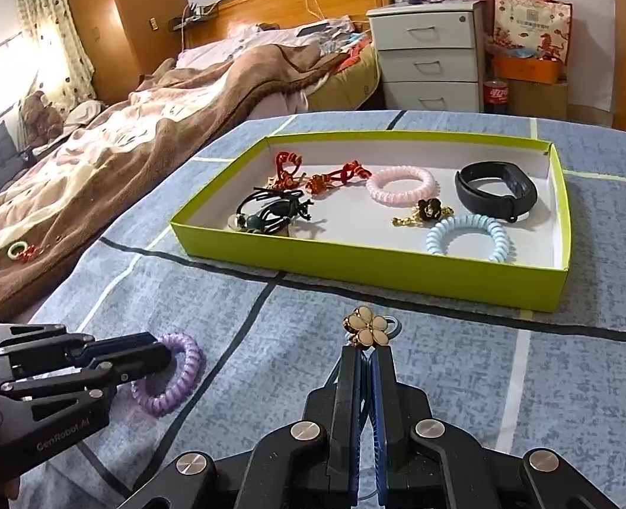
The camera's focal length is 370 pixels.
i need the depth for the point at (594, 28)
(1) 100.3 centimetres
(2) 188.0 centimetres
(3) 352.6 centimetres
(1)
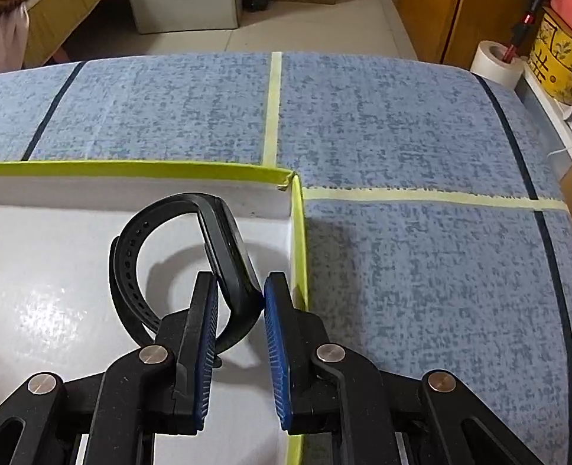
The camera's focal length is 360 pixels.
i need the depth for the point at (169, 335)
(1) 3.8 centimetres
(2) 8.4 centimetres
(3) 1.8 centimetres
(2)
